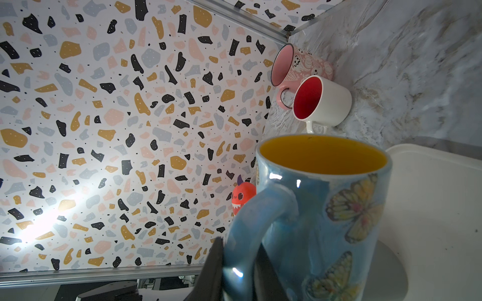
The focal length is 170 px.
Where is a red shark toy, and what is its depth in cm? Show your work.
Position in the image: (245, 190)
Endpoints: (232, 205), (249, 182)
Size in the image = sqrt((249 - 232)^2 + (205 - 182)^2) = 29 px
True size: about 9.8 cm
Depth = focal length * true size / size in the image = 170 * 9.8 / 29 = 57.4 cm
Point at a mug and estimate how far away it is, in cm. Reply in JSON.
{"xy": [295, 65], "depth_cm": 34.9}
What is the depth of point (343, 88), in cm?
33.0
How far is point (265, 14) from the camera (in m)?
0.56
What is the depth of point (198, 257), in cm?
83.5
